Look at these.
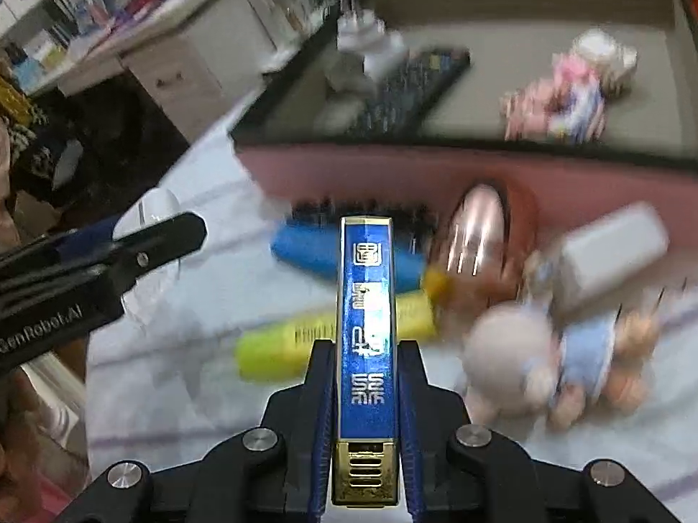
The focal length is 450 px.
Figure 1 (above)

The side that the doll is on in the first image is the right.
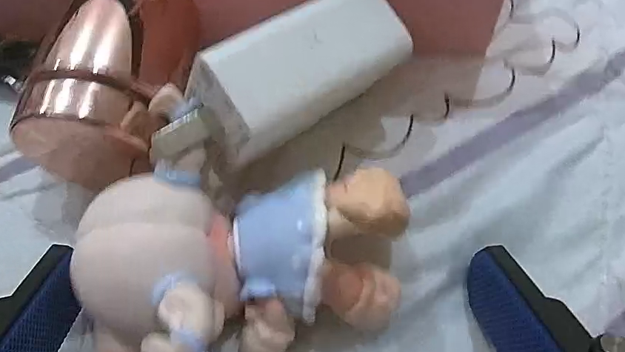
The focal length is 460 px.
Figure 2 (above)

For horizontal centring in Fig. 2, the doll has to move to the right.
